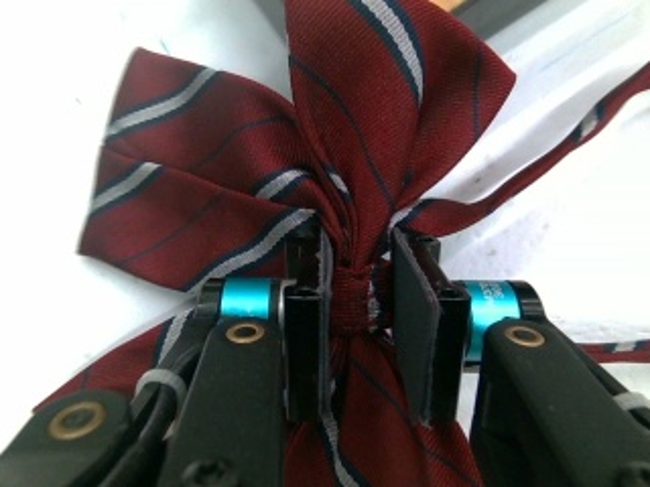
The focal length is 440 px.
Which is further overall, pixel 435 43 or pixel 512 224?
pixel 512 224

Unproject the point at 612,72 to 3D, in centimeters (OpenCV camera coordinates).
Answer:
(8.4, -5.0, 13.0)

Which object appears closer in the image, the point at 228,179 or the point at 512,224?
the point at 228,179

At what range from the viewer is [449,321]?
0.072 metres

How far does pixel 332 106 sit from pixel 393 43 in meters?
0.015

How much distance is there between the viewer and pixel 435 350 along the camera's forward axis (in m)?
0.073

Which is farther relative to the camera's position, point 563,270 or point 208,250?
point 563,270

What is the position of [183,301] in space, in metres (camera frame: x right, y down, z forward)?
(-0.039, 0.016, 0.121)

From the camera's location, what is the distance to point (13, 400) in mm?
127

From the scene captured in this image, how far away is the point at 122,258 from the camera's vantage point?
12.0 cm

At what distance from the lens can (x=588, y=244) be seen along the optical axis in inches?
4.89

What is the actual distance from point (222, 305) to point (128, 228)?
0.161 feet

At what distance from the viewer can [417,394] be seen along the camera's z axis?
79mm

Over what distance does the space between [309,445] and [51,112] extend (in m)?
0.130

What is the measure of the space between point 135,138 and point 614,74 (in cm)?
13.6

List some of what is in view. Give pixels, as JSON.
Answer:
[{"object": "striped bow tie", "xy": [293, 153]}]

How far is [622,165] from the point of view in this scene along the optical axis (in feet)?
0.415

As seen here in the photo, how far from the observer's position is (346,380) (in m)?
0.087
